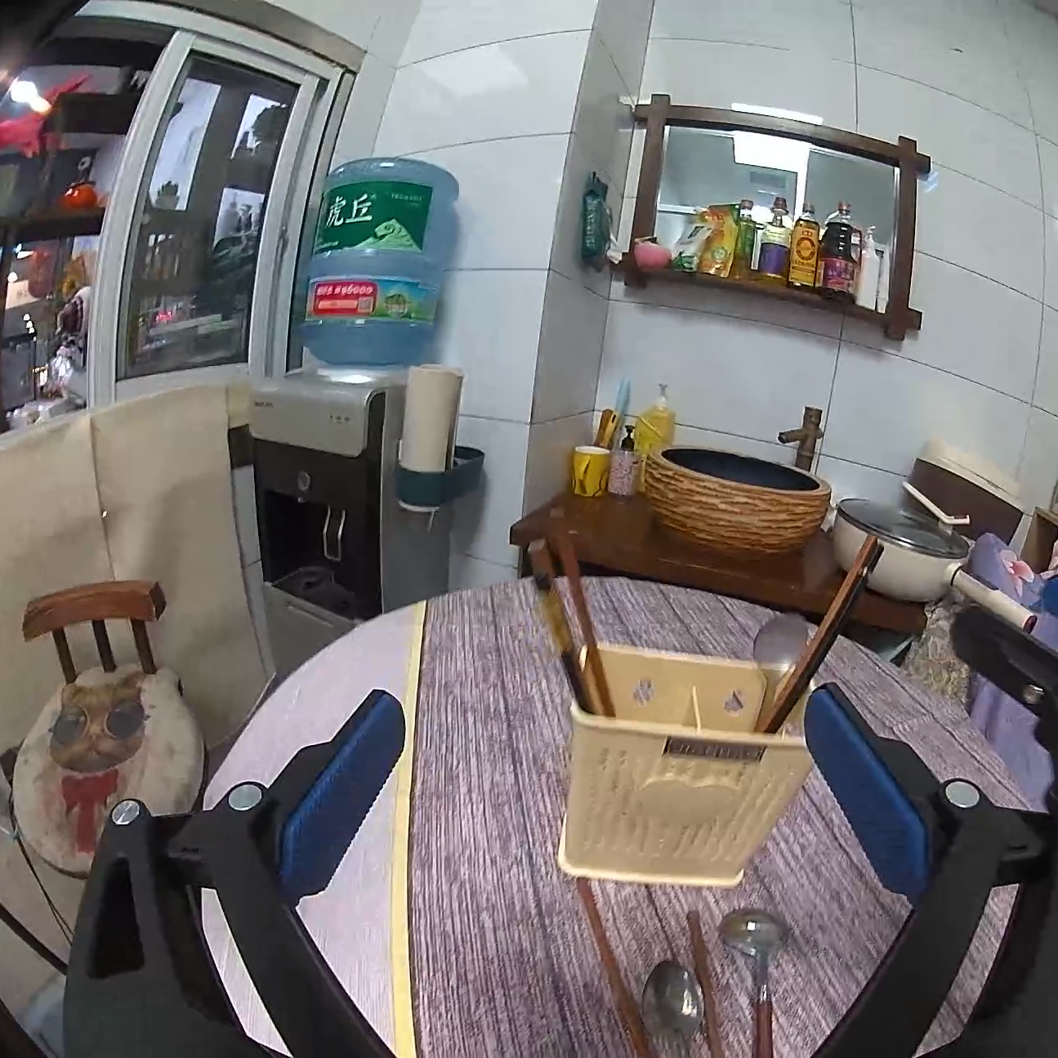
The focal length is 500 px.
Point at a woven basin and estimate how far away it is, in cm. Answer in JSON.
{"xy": [732, 503], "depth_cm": 83.6}
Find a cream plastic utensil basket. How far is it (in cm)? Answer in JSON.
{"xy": [673, 798], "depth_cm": 25.3}
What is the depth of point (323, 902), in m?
0.224
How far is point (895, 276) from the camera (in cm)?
93.1
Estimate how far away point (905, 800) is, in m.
0.066
